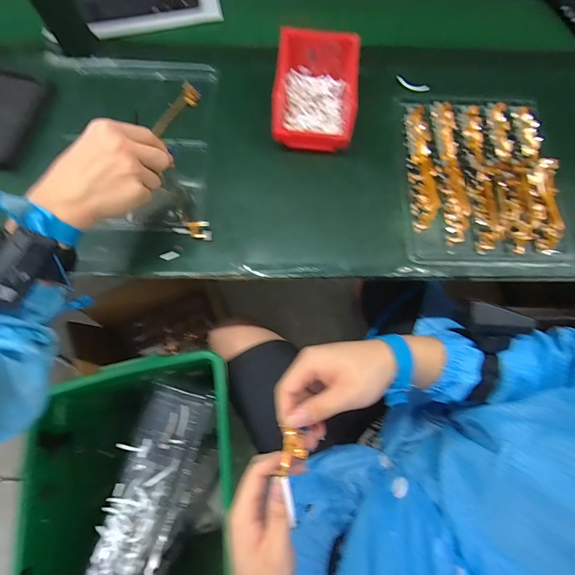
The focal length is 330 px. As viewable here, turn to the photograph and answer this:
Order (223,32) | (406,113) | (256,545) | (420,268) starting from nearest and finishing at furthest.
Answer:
(256,545), (420,268), (406,113), (223,32)

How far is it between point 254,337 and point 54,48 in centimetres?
56.3

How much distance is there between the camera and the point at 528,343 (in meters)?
0.340

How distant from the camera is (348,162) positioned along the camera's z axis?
0.479 m

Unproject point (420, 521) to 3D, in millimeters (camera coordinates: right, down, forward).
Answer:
(109, 192, 271)

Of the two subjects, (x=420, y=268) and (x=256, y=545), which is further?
(x=420, y=268)

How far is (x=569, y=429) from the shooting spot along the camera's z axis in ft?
0.776

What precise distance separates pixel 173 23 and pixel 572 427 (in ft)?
2.484

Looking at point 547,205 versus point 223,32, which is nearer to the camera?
point 547,205

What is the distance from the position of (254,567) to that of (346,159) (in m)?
0.478

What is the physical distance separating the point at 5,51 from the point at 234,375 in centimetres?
63.6

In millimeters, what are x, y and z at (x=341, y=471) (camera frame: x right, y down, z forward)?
(72, 245, 439)

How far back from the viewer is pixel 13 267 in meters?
0.267

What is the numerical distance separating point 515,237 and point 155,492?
649 millimetres

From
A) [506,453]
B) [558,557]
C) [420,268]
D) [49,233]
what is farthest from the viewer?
[420,268]

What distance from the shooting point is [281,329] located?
42.15 inches

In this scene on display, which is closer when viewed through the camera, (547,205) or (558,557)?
(558,557)

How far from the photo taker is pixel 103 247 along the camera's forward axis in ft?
1.433

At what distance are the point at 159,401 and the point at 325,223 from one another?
40.1 cm

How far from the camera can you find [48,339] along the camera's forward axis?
0.328m

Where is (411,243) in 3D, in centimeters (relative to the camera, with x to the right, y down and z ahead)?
(17.0, -6.1, 45.0)

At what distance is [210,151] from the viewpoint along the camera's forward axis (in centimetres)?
47.3

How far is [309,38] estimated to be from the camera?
463mm
